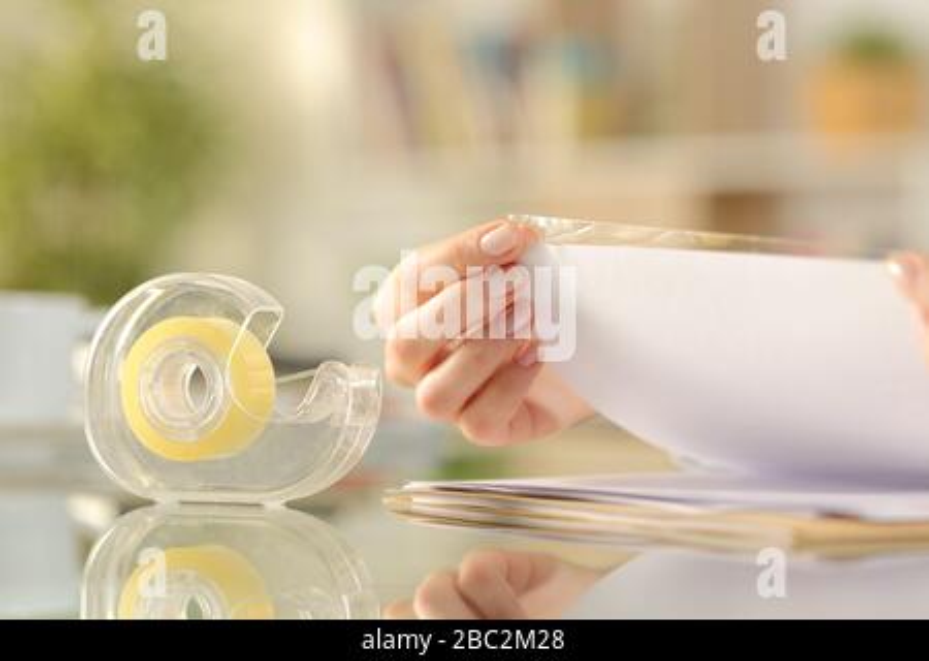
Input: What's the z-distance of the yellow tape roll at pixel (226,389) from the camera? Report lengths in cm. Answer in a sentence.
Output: In this image, the depth of the yellow tape roll at pixel (226,389) is roughly 76.7 cm.
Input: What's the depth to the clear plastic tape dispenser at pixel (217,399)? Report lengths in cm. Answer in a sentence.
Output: The estimated depth of the clear plastic tape dispenser at pixel (217,399) from the camera is 76.4 cm.
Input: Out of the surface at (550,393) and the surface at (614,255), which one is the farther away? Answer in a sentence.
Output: Out of the surface at (550,393) and the surface at (614,255), the one further from the camera is the surface at (550,393).
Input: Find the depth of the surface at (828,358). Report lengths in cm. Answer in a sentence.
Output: From where the picture was taken, the surface at (828,358) is about 74.2 cm away.
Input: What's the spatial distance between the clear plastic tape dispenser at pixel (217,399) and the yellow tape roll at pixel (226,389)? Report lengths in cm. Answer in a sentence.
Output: The straight-line distance between the clear plastic tape dispenser at pixel (217,399) and the yellow tape roll at pixel (226,389) is 0.5 cm.
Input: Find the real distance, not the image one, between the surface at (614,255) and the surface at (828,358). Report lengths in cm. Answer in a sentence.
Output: Measured point to point, the surface at (614,255) and the surface at (828,358) are 7.6 cm apart.
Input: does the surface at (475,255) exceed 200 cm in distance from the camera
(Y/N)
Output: N
